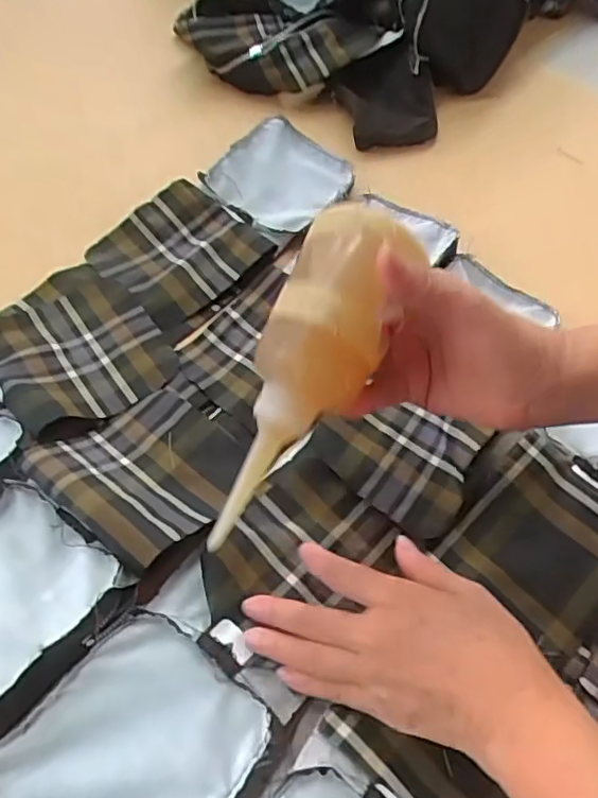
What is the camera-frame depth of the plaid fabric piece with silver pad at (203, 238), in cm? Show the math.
Edge pixels: (137, 299), (318, 145)
Actual size parallel to the image plane ~ 22.2 cm
Size in pixels = sqrt((318 - 137)**2 + (299 - 145)**2) = 238 px
Focal length ~ 620 px
Depth = focal length * actual size / size in pixels = 620 * 22.2 / 238 = 57.8 cm
